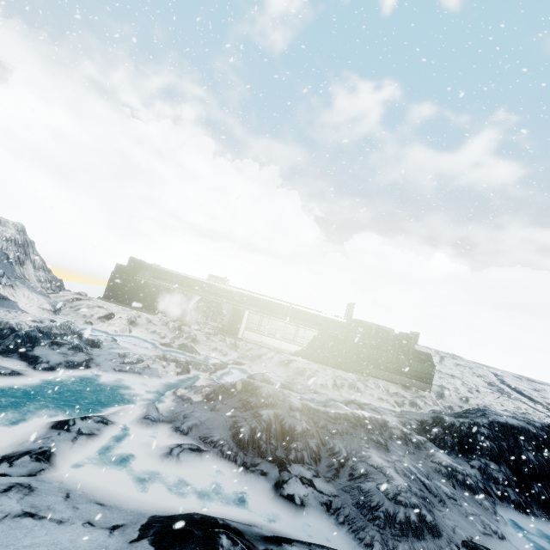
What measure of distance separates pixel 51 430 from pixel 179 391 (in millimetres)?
5057

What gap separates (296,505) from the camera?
700 cm

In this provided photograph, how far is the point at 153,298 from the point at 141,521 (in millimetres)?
23800

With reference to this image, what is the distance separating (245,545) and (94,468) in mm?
4274

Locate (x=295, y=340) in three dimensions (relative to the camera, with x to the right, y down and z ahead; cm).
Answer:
(191, 623, 2606)

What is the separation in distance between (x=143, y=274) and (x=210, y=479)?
2442 centimetres

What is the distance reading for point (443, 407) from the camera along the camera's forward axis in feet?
72.7

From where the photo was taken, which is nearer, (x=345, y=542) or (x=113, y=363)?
(x=345, y=542)

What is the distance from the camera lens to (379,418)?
11734 millimetres

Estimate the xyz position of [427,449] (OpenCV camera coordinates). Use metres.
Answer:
(6.30, 7.18, 11.35)

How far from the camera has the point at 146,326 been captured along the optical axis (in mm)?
21656

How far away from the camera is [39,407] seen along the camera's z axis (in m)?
8.52

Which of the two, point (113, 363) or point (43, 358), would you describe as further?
point (113, 363)

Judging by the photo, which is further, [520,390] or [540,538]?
[520,390]

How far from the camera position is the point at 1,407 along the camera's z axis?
801 cm

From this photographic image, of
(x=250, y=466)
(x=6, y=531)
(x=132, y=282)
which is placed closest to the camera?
(x=6, y=531)

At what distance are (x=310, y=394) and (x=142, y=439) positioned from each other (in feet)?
39.4

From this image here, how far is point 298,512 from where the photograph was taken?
6.88 metres

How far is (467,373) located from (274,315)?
1288 inches

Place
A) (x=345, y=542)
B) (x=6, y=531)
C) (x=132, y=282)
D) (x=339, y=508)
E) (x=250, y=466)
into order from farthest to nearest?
(x=132, y=282) → (x=250, y=466) → (x=339, y=508) → (x=345, y=542) → (x=6, y=531)

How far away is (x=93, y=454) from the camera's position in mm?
7078

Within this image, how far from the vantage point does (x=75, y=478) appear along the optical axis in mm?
6039

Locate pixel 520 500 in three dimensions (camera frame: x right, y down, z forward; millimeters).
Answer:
(9333, 8581, 10461)
